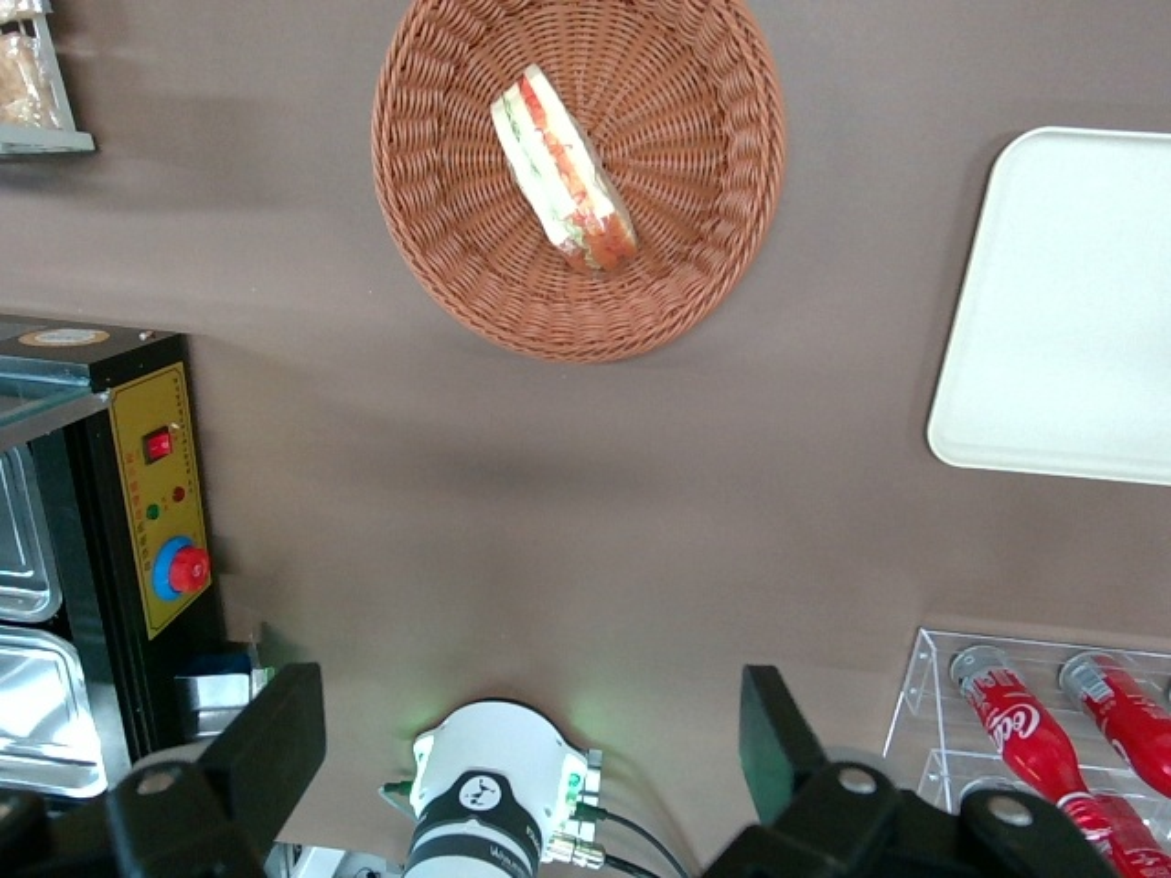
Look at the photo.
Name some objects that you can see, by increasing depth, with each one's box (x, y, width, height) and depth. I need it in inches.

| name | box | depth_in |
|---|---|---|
| wrapped sandwich | [490, 66, 147, 203] | 18.4 |
| brown wicker basket | [371, 0, 414, 362] | 20.6 |
| red drink bottle | [951, 646, 160, 210] | 22.2 |
| white rectangular tray | [928, 128, 243, 357] | 22.5 |
| black and yellow machine | [0, 316, 225, 489] | 23.0 |
| red drink bottle | [1059, 651, 112, 145] | 23.3 |
| clear plastic bin | [884, 629, 287, 216] | 28.1 |

